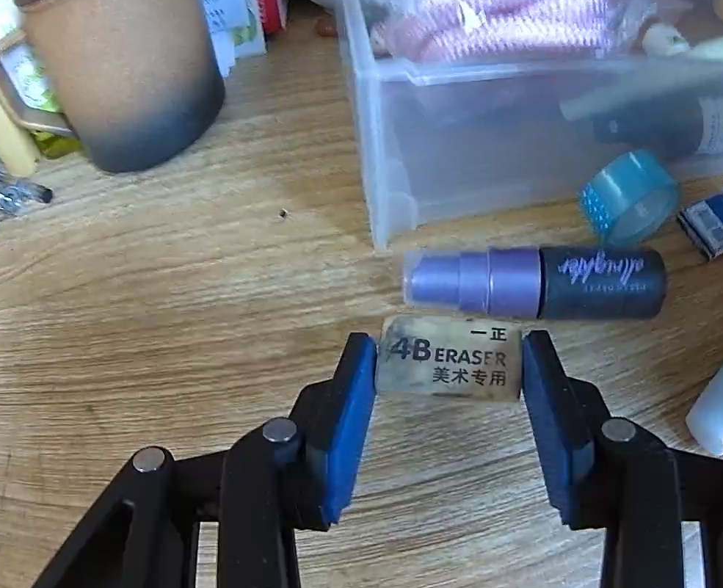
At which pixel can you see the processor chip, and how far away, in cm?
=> I don't see any processor chip in this image.
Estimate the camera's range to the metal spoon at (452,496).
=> I can't answer that: there isn't a metal spoon in the photo.
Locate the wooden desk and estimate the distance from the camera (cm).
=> (246,271), 17.2 cm
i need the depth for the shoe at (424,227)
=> I don't see any shoe in this image.
